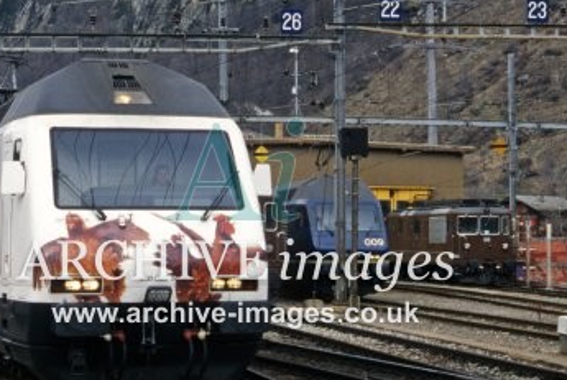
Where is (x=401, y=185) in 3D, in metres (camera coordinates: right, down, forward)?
(5.05, -0.21, 61.99)

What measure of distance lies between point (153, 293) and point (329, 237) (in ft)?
74.7

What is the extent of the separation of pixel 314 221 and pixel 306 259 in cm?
107

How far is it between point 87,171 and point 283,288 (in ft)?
83.0

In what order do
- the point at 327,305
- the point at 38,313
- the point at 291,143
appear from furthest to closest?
the point at 291,143
the point at 327,305
the point at 38,313

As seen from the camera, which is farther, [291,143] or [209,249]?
[291,143]

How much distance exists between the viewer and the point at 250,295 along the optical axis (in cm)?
1324

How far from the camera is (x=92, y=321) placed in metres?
12.6

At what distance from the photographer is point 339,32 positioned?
3076 cm

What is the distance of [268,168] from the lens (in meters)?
14.5

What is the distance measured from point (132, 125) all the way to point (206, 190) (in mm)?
942

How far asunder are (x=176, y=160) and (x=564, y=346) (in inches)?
340

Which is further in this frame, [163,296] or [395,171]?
[395,171]

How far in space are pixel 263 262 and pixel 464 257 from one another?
3302cm

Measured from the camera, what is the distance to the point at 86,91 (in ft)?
45.7

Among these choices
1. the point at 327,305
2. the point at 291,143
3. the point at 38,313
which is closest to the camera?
the point at 38,313

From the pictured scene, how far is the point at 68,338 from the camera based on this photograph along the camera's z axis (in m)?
12.6

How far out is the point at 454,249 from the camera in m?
45.8

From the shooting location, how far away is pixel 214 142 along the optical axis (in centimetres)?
1400

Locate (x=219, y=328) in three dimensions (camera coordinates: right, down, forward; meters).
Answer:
(-0.58, 1.25, 13.04)

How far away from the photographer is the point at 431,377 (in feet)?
54.9

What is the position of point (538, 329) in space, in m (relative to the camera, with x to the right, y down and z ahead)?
(4.47, 2.45, 25.49)
